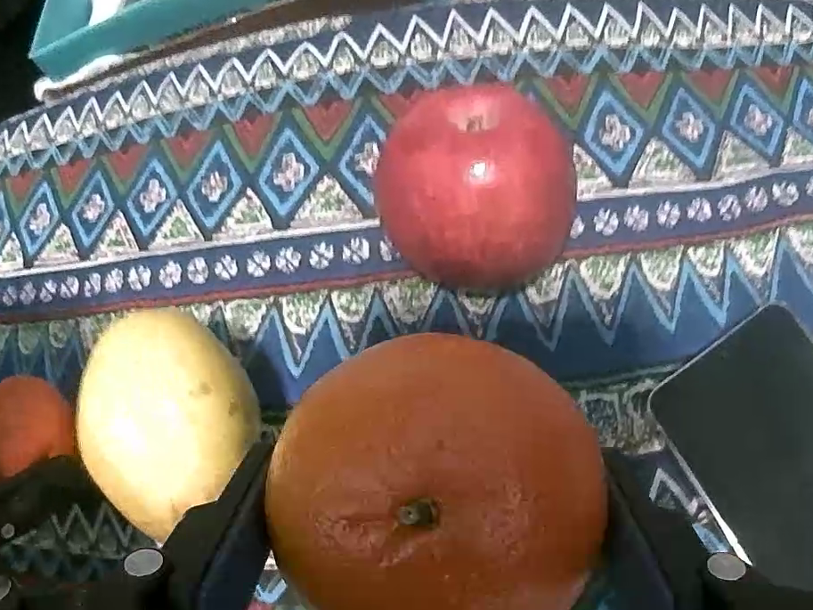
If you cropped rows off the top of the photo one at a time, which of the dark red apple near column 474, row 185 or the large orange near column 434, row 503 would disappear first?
The dark red apple
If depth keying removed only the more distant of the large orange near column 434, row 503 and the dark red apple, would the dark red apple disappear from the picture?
Yes
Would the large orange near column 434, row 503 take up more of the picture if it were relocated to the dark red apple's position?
No
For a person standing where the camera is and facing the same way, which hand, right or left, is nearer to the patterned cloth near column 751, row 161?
Right
